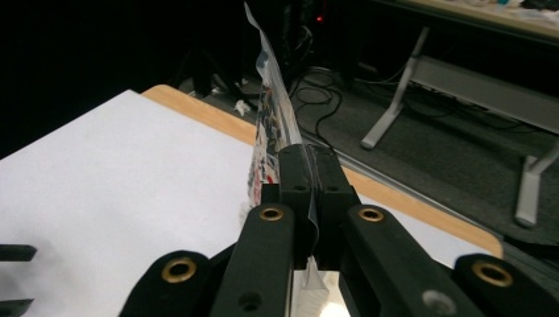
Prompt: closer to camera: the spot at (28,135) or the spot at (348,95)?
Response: The spot at (28,135)

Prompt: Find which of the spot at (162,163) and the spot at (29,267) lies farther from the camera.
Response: The spot at (162,163)

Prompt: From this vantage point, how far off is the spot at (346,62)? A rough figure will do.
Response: ~1.7 metres

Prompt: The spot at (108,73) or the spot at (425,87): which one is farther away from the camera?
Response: The spot at (425,87)

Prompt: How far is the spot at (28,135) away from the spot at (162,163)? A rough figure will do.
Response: ~0.9 metres

